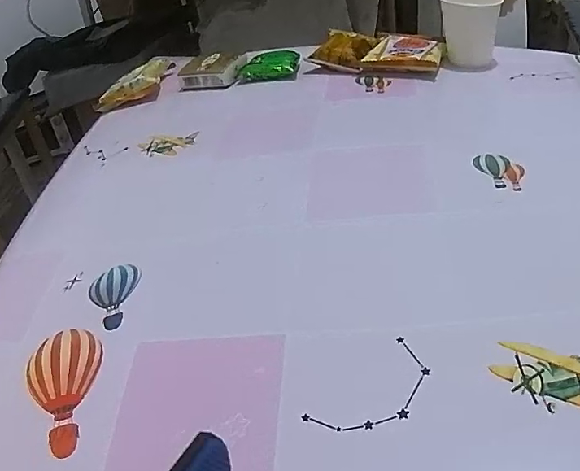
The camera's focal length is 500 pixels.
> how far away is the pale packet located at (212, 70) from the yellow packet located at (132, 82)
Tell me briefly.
Estimated: 109 millimeters.
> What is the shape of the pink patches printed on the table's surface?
The pink patches are rectangular.
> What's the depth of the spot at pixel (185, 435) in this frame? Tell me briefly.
About 232 millimeters from the camera.
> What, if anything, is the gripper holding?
Nothing visible.
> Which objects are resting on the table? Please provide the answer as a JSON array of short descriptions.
["yellow and green packet", "small box", "green packet", "orange-brown packet", "yellow and red packet", "white cup"]
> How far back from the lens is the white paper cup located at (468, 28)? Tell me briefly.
The depth is 492 millimeters.
